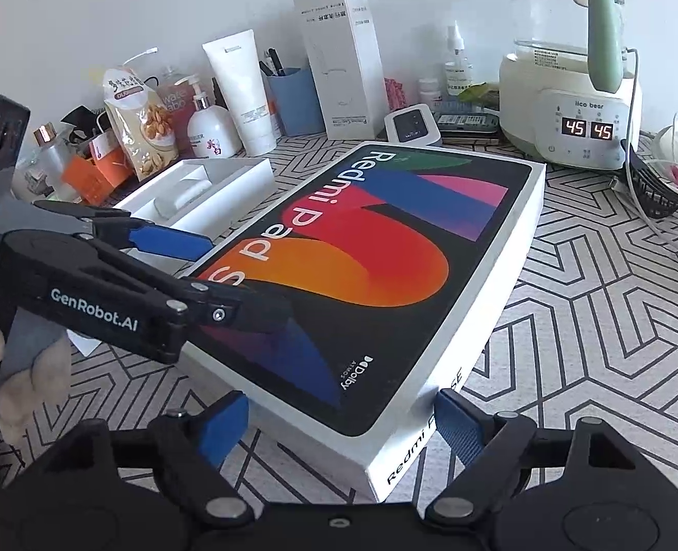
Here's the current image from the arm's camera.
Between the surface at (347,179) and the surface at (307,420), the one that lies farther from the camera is the surface at (347,179).
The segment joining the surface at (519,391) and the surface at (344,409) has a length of 4.0 inches.
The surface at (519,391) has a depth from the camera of 6.7 inches.
